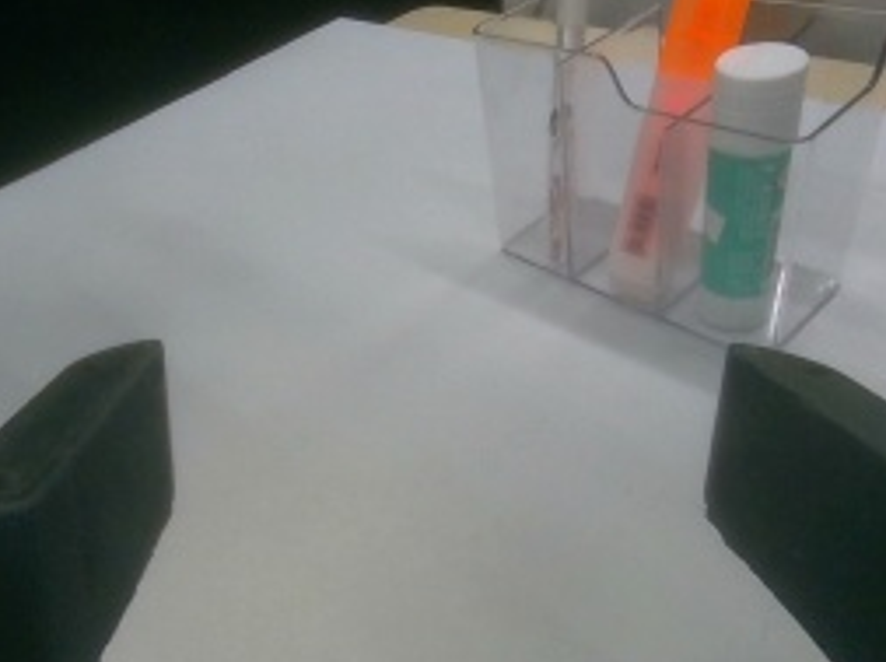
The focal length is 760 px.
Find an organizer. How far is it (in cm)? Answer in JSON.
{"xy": [579, 117], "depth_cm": 26.7}
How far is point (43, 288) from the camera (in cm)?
40.1
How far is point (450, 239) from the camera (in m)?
0.36
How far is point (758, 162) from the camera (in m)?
0.23
